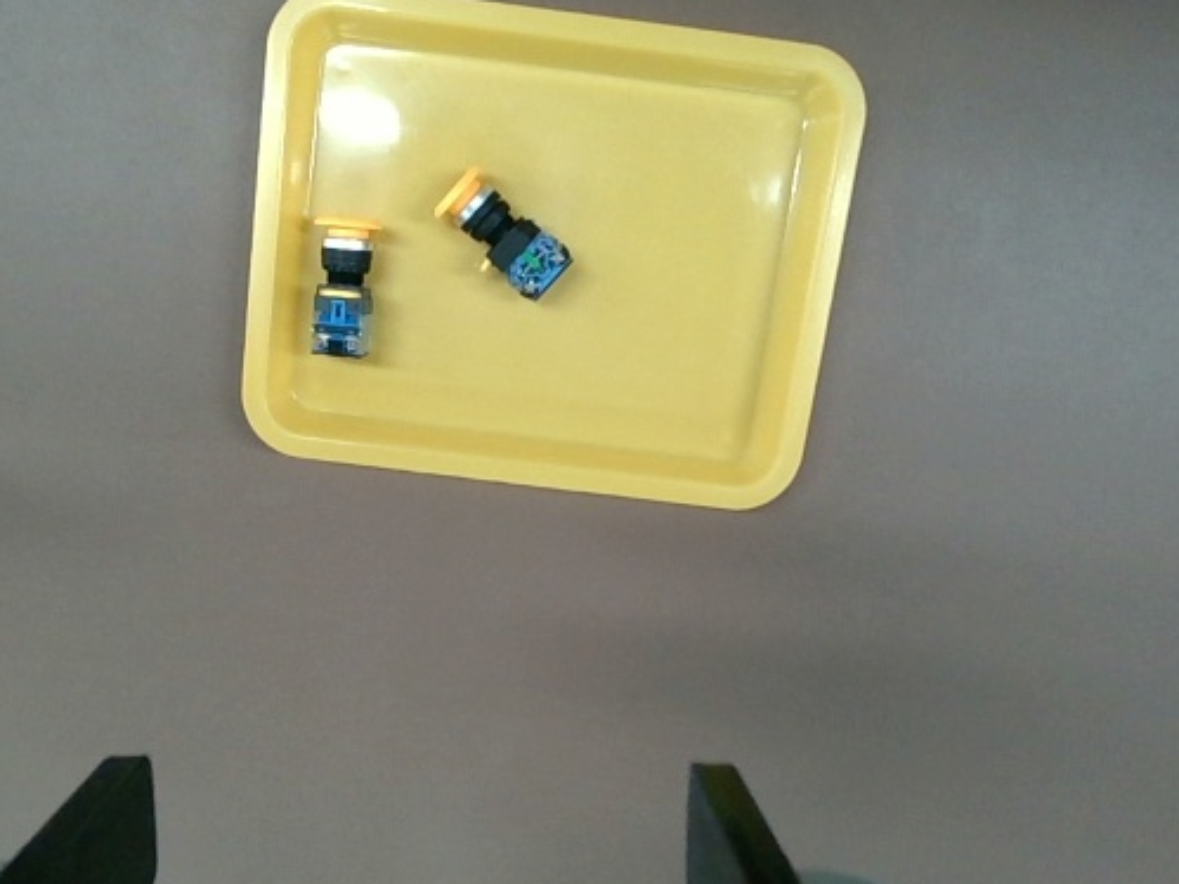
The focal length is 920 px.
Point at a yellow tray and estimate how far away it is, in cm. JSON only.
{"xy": [686, 157], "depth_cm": 53.5}
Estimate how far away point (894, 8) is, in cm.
51.9
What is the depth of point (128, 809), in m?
0.140
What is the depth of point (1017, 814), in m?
0.609
